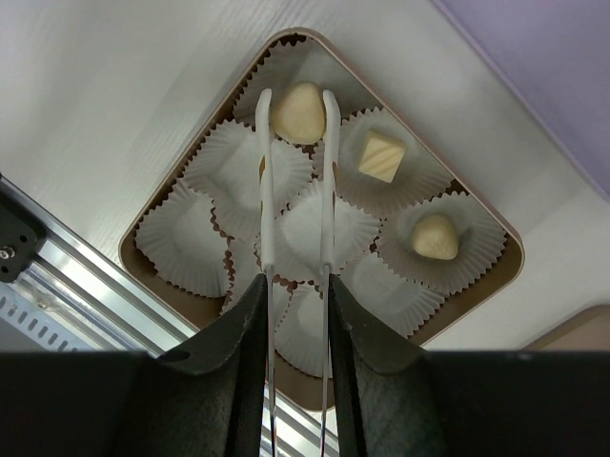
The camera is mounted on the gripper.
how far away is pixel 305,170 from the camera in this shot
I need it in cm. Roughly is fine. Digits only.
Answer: 23
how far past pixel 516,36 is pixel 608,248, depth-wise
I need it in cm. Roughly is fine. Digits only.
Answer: 4
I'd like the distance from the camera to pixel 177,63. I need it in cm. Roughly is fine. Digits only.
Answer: 24
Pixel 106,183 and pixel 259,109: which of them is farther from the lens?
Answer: pixel 106,183
